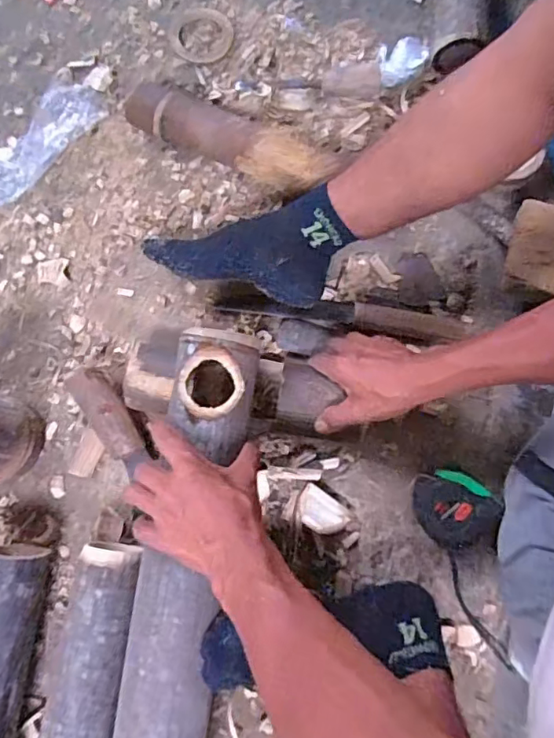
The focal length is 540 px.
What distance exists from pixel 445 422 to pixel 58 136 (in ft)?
2.092

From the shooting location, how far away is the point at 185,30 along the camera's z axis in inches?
29.04

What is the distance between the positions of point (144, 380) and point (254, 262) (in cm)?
18.4

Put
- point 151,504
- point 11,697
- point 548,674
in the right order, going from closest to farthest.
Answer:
point 548,674
point 151,504
point 11,697

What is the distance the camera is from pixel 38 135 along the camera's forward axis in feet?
2.345

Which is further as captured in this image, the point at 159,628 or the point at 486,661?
the point at 486,661

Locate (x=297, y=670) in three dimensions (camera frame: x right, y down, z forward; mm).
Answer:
(13, 182, 369)

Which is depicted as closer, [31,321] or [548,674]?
[548,674]

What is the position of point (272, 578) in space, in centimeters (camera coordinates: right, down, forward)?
(-0.3, 14.9, 42.9)

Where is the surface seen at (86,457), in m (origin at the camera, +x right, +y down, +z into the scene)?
(-0.224, 0.096, 0.659)

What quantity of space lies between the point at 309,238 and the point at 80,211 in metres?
0.331

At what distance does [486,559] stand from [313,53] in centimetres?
70.0

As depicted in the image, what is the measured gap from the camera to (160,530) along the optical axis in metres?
0.509

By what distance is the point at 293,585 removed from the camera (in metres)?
0.424

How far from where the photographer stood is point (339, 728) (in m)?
0.330

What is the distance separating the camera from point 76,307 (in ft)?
2.259

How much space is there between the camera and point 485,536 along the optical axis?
60.6 cm

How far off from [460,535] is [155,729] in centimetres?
34.2

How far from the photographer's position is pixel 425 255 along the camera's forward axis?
0.689m

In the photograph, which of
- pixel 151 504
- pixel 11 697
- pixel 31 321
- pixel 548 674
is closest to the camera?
pixel 548 674

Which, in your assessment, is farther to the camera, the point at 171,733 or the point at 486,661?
the point at 486,661

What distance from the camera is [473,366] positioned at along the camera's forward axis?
478 mm

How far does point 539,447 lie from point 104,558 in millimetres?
465
